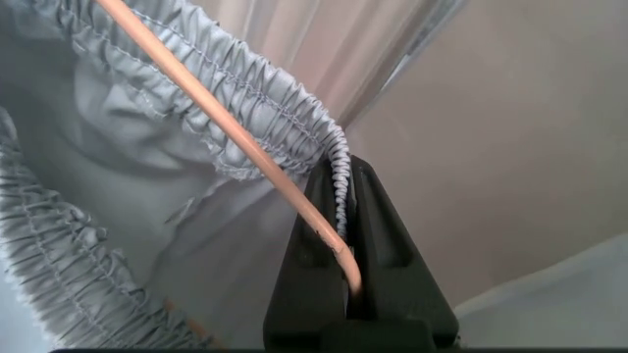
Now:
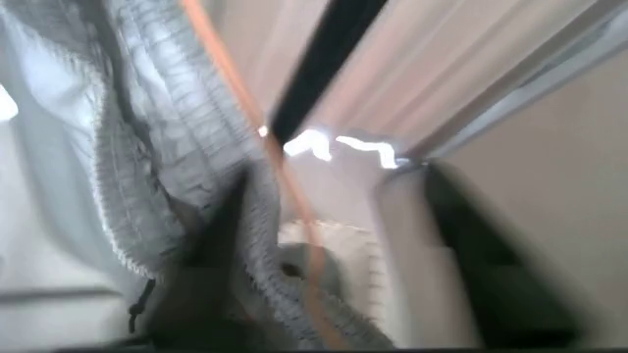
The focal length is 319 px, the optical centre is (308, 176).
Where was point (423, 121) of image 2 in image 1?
[338, 96]
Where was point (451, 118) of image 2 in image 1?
[360, 89]
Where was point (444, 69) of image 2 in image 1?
[341, 42]
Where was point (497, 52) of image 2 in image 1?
[383, 23]
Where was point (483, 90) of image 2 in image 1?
[380, 59]
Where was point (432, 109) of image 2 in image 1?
[342, 83]
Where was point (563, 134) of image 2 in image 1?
[437, 81]
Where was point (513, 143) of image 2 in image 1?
[403, 97]
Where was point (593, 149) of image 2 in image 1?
[457, 88]
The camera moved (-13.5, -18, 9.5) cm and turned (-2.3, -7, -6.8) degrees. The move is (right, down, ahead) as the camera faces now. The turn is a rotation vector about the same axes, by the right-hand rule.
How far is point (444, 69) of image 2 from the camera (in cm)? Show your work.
Match in image 1: (341, 42)
Lens distortion: small
With the camera's turn undone = (341, 42) rotated by (2.3, 7, 6.8) degrees = (399, 31)
Shift in x = 399 - 444 = -45 px
Pixels from centre = 399 - 308 = 91 px
Depth = (focal length * move right - pixels from centre * move ahead) / shift = (319 * (-13.5) - 91 * 9.5) / (-45) = (-4306.5 - 864.5) / (-45) = -5171 / (-45) = 114.9 cm
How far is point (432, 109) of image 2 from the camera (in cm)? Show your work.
Match in image 1: (342, 83)
Lens distortion: small
With the camera's turn undone = (342, 83) rotated by (2.3, 7, 6.8) degrees = (395, 74)
Shift in x = 395 - 432 = -37 px
Pixels from centre = 395 - 308 = 87 px
Depth = (focal length * move right - pixels from centre * move ahead) / shift = (319 * (-13.5) - 87 * 9.5) / (-37) = (-4306.5 - 826.5) / (-37) = -5133 / (-37) = 138.7 cm
